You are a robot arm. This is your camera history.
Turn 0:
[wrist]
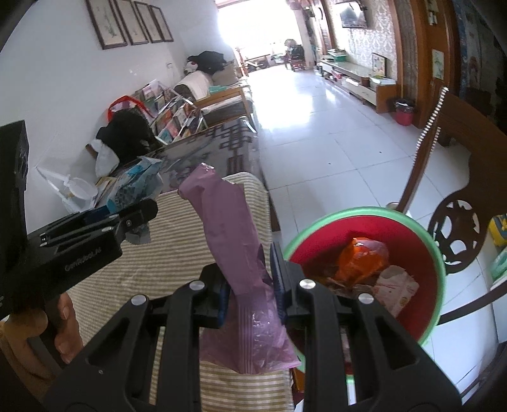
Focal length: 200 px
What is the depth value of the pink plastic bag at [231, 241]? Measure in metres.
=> Somewhere near 0.10 meters.
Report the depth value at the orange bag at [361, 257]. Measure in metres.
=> 0.28 meters, roughly.
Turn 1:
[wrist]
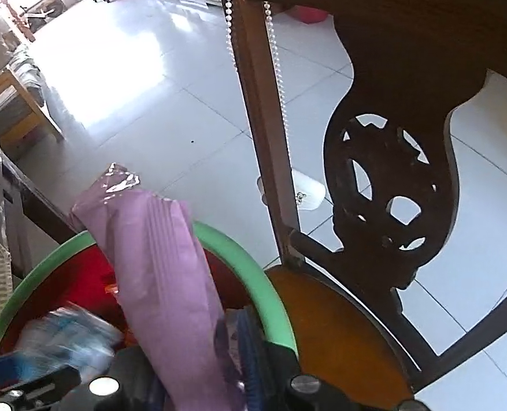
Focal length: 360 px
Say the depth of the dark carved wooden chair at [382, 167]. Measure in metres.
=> The dark carved wooden chair at [382, 167] sits about 0.33 meters away.
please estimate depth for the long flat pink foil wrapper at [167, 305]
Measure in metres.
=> About 0.09 meters from the camera.
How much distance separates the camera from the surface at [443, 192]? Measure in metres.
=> Maybe 0.28 meters.
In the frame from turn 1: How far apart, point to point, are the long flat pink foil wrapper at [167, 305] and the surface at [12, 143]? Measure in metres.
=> roughly 2.28 meters
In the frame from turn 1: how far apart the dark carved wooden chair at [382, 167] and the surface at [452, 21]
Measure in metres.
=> About 0.16 meters.
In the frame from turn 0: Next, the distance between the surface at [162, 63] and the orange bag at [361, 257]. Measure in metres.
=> I'd say 2.69 meters.
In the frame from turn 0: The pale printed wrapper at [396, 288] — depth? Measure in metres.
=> 0.21 meters from the camera.
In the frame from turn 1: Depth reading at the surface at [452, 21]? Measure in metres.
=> 0.19 meters, roughly.
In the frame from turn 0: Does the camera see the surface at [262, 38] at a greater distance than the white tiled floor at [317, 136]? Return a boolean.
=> True
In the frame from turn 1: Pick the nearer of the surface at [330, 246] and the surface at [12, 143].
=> That's the surface at [330, 246].
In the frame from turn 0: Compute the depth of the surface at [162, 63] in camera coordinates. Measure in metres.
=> Close to 1.81 meters.
